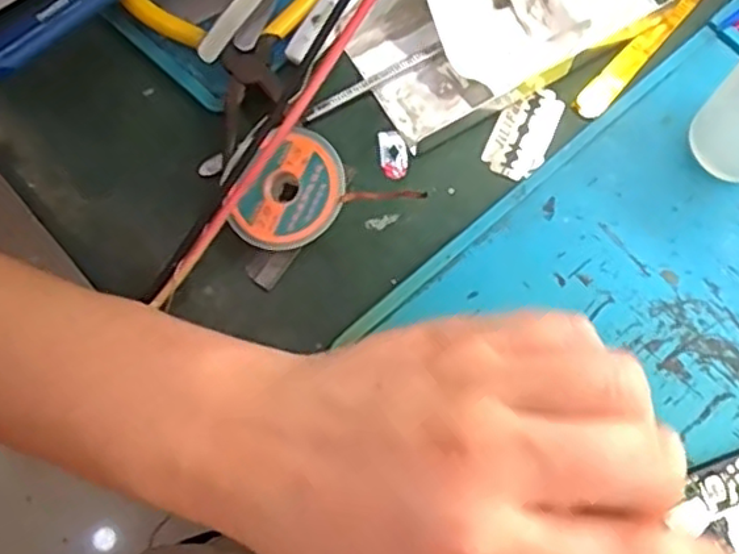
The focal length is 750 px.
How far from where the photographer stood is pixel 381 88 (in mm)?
301

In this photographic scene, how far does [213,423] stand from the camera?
8.99 inches

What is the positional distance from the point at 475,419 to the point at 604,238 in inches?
4.51

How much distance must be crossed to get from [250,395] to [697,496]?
150 millimetres

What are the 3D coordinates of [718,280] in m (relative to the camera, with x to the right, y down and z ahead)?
(0.131, 0.001, 0.274)

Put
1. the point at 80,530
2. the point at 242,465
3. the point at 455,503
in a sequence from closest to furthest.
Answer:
the point at 455,503 → the point at 242,465 → the point at 80,530

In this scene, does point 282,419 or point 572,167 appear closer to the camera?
point 282,419

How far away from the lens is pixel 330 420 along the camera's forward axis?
0.218 meters

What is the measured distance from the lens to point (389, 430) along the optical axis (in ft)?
0.679

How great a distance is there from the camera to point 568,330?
0.210m

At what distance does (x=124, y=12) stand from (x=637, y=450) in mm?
258

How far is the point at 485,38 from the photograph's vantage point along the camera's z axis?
0.302 m

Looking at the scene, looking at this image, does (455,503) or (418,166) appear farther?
(418,166)

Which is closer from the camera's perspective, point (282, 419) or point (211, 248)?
point (282, 419)

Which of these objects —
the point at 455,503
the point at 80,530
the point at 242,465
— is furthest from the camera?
the point at 80,530

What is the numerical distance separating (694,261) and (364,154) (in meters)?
0.133

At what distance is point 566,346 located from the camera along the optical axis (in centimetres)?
20.5

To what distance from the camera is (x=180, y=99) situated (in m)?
0.305

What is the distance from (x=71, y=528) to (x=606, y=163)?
3.348 ft

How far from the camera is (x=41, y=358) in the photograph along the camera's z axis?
0.243m

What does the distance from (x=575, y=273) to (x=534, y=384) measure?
0.292 feet

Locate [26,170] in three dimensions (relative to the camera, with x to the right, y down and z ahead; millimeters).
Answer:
(-133, -42, 297)

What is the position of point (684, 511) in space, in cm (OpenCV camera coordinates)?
(10.4, 7.6, 24.6)
